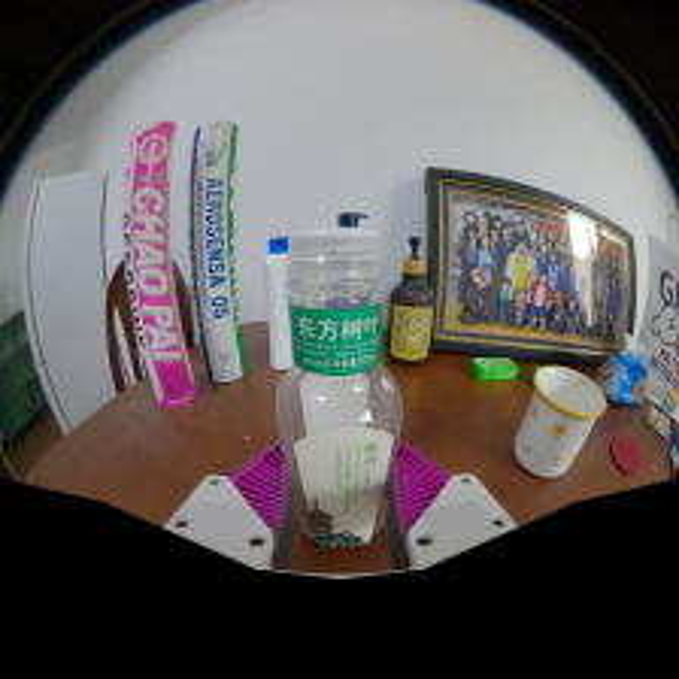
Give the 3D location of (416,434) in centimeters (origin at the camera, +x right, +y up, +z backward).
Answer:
(8.4, -10.8, -27.4)

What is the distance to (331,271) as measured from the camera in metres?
0.09

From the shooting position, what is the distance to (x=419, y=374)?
399 millimetres

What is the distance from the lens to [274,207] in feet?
1.75

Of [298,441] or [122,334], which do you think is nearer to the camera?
[298,441]

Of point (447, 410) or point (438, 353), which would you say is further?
point (438, 353)

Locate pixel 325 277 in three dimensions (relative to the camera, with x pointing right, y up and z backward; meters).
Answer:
(-0.005, 0.021, -0.090)

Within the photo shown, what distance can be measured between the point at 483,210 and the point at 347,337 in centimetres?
47.0

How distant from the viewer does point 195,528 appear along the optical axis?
0.189ft

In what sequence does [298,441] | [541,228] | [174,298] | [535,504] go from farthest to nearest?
[541,228], [174,298], [535,504], [298,441]

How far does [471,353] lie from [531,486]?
302mm

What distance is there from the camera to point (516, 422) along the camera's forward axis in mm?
271

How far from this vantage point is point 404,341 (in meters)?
0.40

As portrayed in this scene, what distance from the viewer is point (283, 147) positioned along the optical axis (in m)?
0.48

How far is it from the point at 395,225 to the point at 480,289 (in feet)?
0.69

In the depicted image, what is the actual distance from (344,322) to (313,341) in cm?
1.3

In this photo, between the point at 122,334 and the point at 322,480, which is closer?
the point at 322,480

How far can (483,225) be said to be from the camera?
1.336 ft

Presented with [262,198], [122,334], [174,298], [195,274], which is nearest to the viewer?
[174,298]

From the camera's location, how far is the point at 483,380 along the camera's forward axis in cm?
36.8

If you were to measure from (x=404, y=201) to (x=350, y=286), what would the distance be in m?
0.48

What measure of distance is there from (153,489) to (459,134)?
0.75 metres

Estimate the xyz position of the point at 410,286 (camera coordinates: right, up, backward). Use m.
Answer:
(0.104, 0.077, -0.383)
